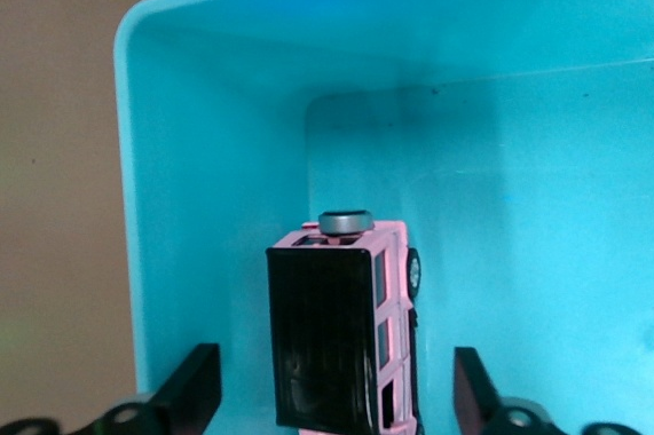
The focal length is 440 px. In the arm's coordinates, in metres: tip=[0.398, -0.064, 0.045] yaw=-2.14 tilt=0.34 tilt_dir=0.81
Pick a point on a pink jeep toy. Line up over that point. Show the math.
Pink jeep toy: at (344, 345)
Spot straight below the gripper: (340, 359)
Gap right in the image ≈ 0.005 m
Gap up in the image ≈ 0.009 m
Image right, in the arm's axes = (cos(yaw), sin(yaw)) = (cos(-2.14), sin(-2.14)) = (-0.539, -0.842)
Image up, in the arm's axes = (-sin(yaw), cos(yaw)) = (0.842, -0.539)
Move = gap right · image right + gap up · image up = 0.005 · (-0.539, -0.842) + 0.009 · (0.842, -0.539) = (0.005, -0.009) m
New position = tip + move = (0.398, -0.064) + (0.005, -0.009) = (0.403, -0.073) m
Length of the move = √(0.005² + (-0.009)²) = 0.010 m
Lined up to begin with (within 0.02 m)? 0.010 < 0.02, so yes
